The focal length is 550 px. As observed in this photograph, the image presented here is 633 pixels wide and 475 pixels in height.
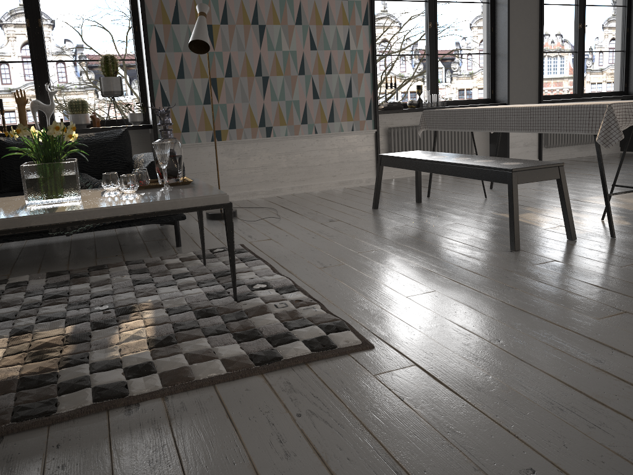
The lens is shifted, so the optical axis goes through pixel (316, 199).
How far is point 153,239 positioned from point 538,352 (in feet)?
9.24

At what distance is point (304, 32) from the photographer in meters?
5.47

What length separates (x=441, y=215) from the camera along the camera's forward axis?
13.6ft

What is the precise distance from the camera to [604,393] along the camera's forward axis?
156cm

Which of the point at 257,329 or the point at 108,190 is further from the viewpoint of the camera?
the point at 108,190

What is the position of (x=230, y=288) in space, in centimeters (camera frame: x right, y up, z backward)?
(-41, -42, -263)

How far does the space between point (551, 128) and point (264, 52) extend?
2.90 m

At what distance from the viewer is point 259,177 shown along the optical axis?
18.0 feet

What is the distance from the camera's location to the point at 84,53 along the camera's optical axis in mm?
32538

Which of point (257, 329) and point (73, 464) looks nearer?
point (73, 464)

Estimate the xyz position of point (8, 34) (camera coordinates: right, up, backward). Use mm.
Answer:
(-17405, 9342, -30953)

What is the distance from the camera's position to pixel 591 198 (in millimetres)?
4484

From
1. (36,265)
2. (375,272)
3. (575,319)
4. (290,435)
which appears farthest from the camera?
(36,265)

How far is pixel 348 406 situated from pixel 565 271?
158cm

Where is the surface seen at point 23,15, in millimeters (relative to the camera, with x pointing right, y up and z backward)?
(-16651, 10481, -31113)

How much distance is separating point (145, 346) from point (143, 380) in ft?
0.88

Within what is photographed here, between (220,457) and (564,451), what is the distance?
33.0 inches

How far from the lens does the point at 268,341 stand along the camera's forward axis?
200cm

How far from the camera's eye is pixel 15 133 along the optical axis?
2.34m

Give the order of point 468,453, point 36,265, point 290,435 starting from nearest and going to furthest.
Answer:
point 468,453
point 290,435
point 36,265

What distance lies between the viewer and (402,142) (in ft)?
20.7

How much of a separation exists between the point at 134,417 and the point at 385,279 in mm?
1437

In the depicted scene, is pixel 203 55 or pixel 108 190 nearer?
pixel 108 190
